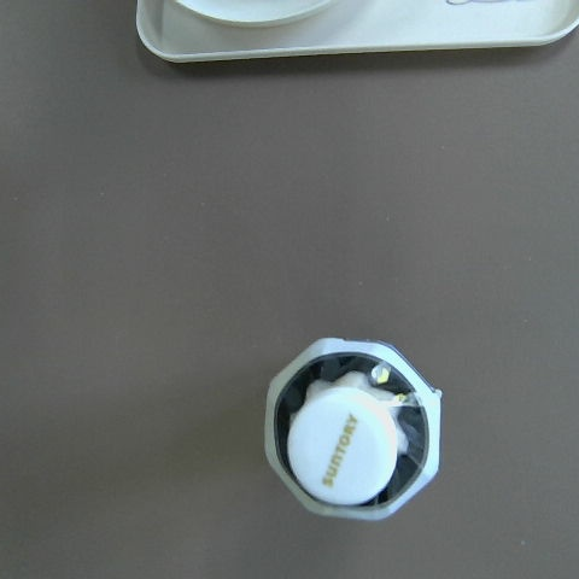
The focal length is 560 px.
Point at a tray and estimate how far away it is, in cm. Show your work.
Pixel: (354, 24)
Opposite edges: (138, 30), (571, 30)
Size in the image = 571 - 138 = 433 px
Real size ~ 29.2 cm
Depth = focal length * real size / size in the image = 560 * 29.2 / 433 = 37.8 cm
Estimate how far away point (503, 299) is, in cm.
34.5
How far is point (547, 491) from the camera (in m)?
0.327
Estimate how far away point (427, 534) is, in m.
0.335
